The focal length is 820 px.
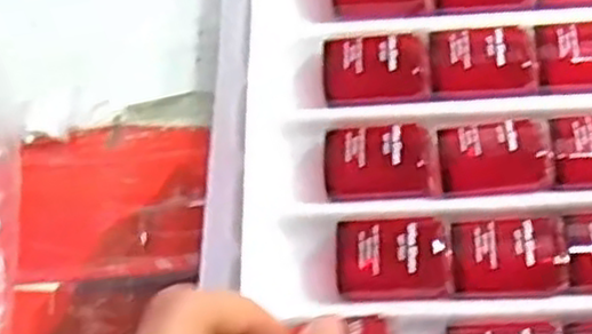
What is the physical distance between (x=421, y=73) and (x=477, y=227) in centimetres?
6.9

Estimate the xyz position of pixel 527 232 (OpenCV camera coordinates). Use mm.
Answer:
(85, 24, 294)

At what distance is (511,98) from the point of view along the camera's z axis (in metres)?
0.323

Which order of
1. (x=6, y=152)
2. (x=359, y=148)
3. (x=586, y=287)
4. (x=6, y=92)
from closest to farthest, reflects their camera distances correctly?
(x=586, y=287)
(x=359, y=148)
(x=6, y=152)
(x=6, y=92)

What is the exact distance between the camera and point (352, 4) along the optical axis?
0.350 metres

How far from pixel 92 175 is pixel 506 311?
0.660ft

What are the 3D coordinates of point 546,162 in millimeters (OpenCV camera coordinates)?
(95, -2, 302)

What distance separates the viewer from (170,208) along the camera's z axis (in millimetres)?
375

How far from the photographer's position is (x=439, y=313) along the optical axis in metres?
0.296

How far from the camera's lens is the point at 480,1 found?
1.122 ft

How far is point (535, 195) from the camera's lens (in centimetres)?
30.5

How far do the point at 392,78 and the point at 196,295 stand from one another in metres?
0.127

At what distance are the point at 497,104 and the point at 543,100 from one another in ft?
0.060

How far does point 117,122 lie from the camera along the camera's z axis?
394 millimetres

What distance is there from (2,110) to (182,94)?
7.8cm

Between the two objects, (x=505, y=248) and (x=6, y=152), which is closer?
(x=505, y=248)

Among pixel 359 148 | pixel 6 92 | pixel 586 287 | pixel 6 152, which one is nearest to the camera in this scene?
pixel 586 287

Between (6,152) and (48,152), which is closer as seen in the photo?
(6,152)

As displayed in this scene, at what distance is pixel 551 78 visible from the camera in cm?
32.1

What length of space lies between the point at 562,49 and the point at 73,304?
0.770ft

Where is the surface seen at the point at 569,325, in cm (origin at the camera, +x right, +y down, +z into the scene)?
(9.8, 5.7, 28.2)

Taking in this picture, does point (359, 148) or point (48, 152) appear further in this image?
point (48, 152)

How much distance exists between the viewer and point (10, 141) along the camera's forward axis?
35.3 centimetres
